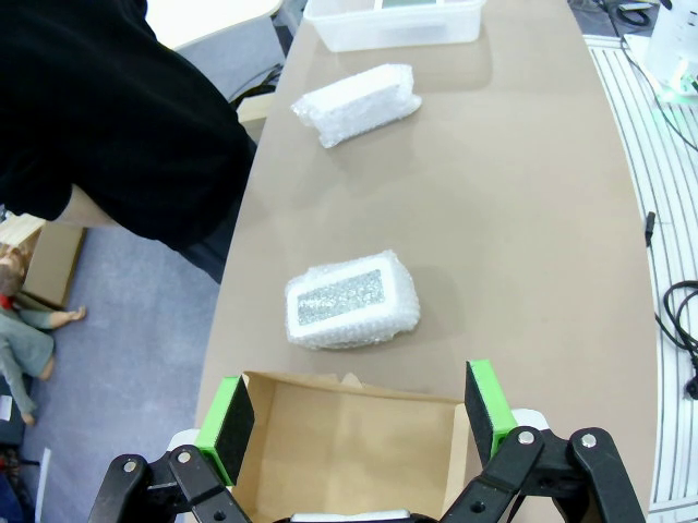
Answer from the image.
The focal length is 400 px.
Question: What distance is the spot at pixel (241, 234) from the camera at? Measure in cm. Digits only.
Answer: 59.6

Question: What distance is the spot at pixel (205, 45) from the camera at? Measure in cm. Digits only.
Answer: 249.8

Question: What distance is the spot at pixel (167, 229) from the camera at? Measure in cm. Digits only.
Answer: 71.9

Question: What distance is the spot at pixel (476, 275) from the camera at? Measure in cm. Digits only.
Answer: 47.4

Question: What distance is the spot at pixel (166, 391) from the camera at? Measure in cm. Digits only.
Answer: 162.6

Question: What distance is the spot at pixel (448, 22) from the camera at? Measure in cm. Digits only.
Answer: 57.5

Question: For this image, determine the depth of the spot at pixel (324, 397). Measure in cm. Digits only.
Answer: 46.5

